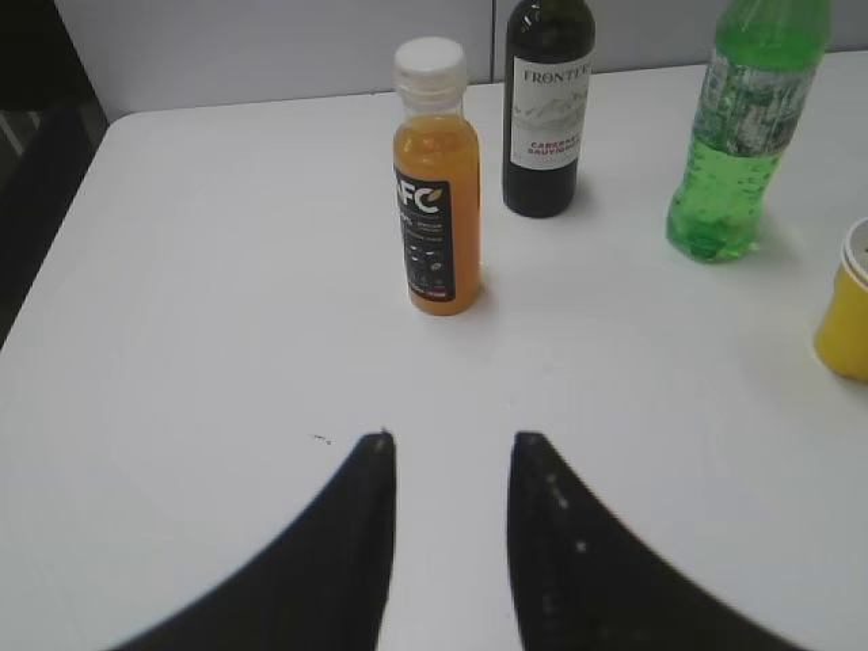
> To set a cup down as far from the bottle at (x=769, y=41) as possible, which side of the image should it go on, right or left?
left
> If the arm must stay on the far side of the white cap at (x=429, y=64) from the bottle at (x=769, y=41), which side of the white cap at (x=429, y=64) should it be on, left or right?
left
